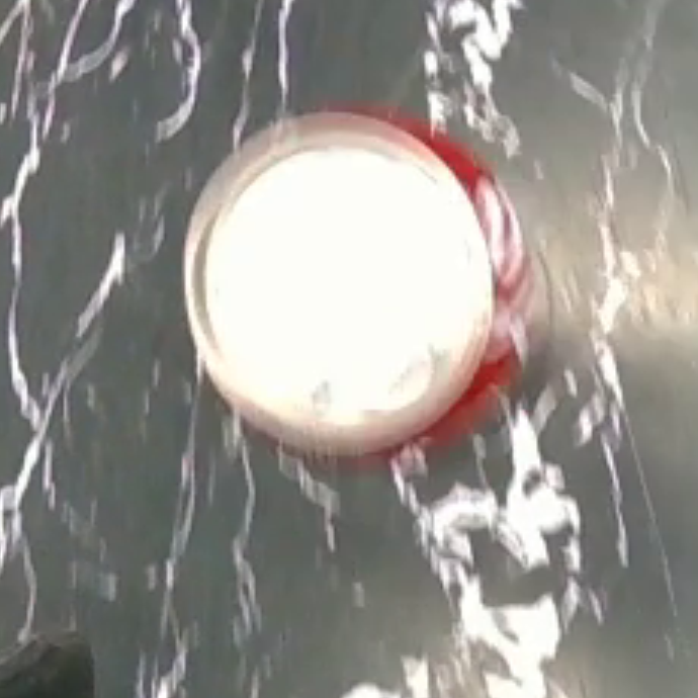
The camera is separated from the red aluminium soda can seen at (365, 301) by 0.21 metres.
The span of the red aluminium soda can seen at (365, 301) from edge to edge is 0.06 metres.
